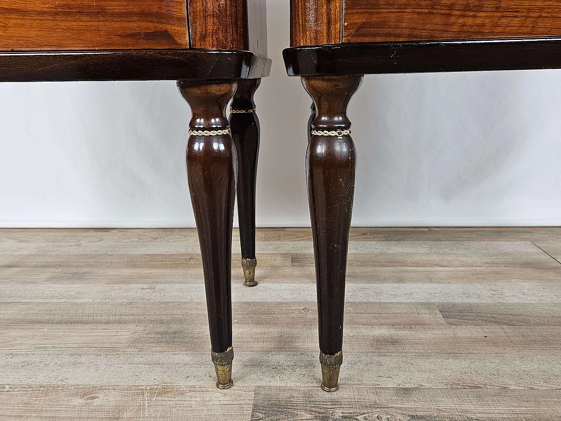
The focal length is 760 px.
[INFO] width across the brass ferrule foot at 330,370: 1.9 cm.
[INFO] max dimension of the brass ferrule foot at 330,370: 3.9 cm.
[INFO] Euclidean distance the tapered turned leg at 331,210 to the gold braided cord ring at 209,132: 14.3 cm.
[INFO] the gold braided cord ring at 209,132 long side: 4.0 cm.
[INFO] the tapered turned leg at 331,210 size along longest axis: 31.0 cm.
